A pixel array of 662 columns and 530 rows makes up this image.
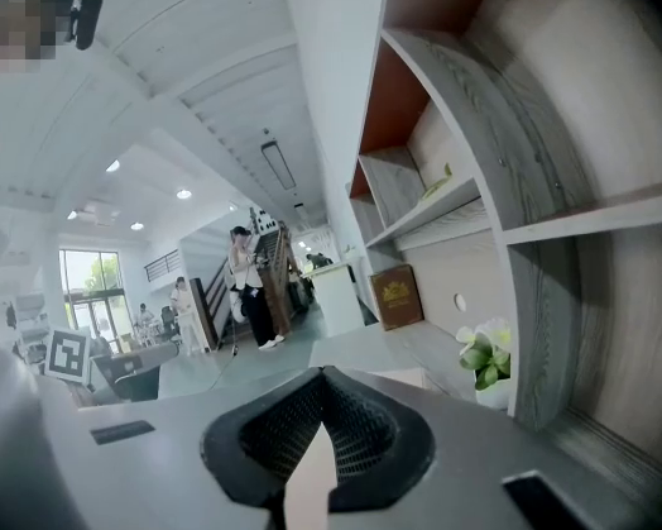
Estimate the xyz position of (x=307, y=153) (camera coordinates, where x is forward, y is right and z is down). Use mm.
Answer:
(2671, -342, -1691)

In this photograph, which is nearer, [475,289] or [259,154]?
[475,289]

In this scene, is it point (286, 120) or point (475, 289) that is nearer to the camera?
point (475, 289)

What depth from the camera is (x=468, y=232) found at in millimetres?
315

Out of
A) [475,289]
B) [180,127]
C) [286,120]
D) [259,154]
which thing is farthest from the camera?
[259,154]

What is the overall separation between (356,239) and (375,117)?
1427 millimetres

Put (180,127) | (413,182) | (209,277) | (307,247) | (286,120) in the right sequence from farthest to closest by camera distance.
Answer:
(307,247)
(209,277)
(286,120)
(180,127)
(413,182)

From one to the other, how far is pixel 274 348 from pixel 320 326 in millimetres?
721

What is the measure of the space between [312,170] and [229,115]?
1789mm

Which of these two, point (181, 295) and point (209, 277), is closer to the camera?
point (181, 295)

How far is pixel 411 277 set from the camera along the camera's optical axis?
0.655 m

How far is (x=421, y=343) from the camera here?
0.505m

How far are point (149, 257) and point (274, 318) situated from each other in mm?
6477

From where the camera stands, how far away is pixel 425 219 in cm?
35.4

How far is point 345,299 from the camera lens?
1.351m

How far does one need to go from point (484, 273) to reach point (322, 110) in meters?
1.517

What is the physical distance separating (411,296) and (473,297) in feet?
0.980

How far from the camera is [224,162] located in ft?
6.623

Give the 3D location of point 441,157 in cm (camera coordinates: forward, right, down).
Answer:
(32.9, 22.2, -21.6)

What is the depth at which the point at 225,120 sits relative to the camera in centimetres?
156.9

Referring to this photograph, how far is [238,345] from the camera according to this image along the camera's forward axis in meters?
2.765

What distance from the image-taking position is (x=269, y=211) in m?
3.896

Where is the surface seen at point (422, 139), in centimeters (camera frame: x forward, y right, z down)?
(36.0, 20.2, -27.6)
